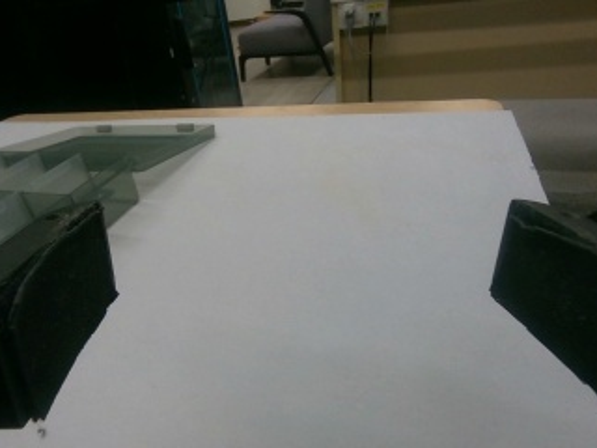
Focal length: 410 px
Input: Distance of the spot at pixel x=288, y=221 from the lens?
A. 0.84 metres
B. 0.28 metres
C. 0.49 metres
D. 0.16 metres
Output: B
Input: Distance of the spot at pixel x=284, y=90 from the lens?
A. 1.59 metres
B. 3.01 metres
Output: B
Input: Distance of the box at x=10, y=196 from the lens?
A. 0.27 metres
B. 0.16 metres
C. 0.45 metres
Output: A
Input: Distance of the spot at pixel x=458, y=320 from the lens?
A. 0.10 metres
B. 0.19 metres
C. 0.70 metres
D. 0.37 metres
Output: B
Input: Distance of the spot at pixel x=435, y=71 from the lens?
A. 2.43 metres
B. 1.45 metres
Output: B
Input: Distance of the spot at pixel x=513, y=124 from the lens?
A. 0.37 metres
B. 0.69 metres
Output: A
